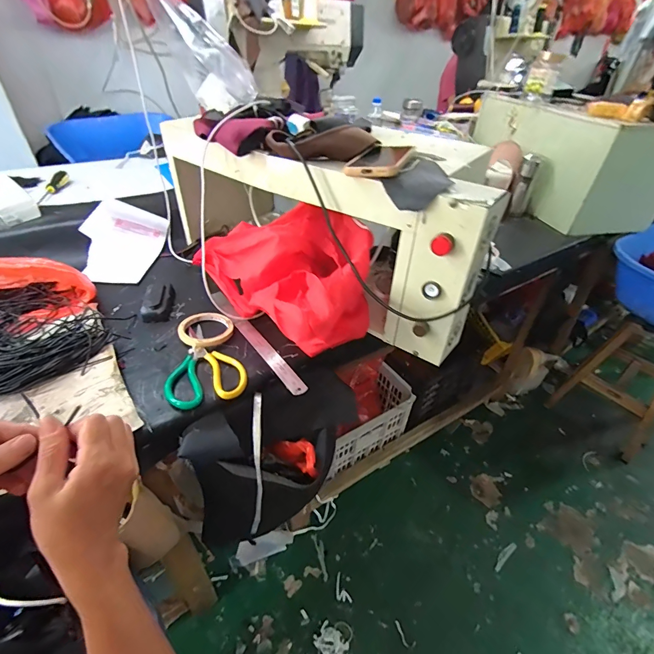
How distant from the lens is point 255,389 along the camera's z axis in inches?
23.26

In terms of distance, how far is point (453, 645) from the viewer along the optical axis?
0.866 m

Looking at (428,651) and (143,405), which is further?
(428,651)

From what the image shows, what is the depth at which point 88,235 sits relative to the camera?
85.4 cm

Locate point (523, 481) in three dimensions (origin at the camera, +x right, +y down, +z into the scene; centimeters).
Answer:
(65.1, 51.1, 120.7)

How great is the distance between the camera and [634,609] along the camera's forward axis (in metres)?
0.937

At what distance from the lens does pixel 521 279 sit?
93.4 centimetres

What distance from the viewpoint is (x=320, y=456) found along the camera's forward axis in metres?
0.603

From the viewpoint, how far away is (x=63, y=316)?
25.02 inches

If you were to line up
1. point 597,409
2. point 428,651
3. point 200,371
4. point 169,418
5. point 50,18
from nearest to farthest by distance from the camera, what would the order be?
point 169,418 < point 200,371 < point 428,651 < point 597,409 < point 50,18

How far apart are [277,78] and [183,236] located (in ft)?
2.163

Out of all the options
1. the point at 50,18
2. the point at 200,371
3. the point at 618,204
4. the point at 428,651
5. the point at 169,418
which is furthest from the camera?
the point at 50,18

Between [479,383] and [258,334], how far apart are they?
1.062 m

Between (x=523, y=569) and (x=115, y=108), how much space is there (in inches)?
111.36

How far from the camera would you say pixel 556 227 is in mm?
1068

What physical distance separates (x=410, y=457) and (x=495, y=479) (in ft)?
0.922

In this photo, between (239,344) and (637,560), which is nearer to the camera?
(239,344)

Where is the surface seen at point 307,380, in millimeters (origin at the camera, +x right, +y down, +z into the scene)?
(-34, 93, 634)

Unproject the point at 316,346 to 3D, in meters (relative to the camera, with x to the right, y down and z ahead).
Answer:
(-0.017, 0.033, 0.597)

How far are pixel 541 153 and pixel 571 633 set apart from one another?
1279 mm

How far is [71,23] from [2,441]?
2185 mm

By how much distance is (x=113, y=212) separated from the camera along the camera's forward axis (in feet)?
2.773
